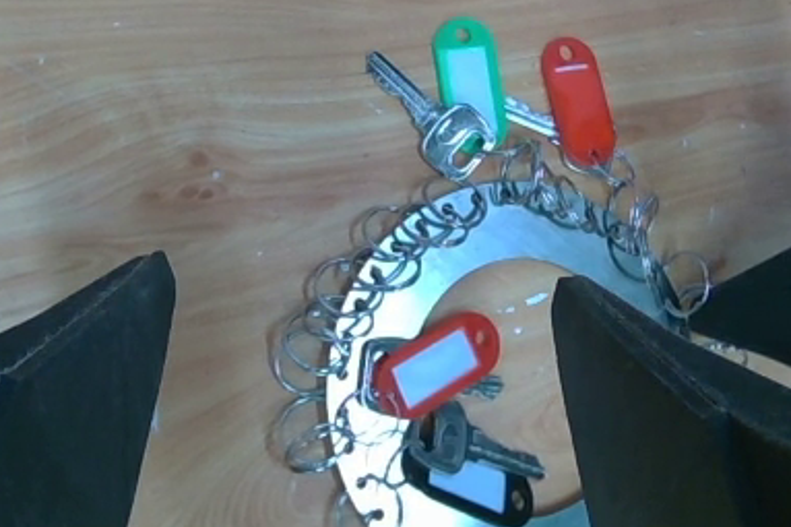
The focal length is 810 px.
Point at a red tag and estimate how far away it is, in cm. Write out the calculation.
Pixel: (571, 75)
Opposite edges: (562, 40), (595, 164)
Size in the image = sqrt((595 - 562)^2 + (164 - 40)^2) = 128 px
Physical size ≈ 4.8 cm
Depth = focal length * physical size / size in the image = 810 * 4.8 / 128 = 30.4 cm
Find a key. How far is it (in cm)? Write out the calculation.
Pixel: (447, 131)
Opposite edges: (369, 53), (477, 161)
Size in the image = sqrt((477 - 369)^2 + (161 - 53)^2) = 153 px
Physical size ≈ 5.3 cm
Depth = focal length * physical size / size in the image = 810 * 5.3 / 153 = 28.1 cm
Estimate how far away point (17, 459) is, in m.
0.086
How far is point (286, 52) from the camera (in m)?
0.269
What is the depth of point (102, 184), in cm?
24.7
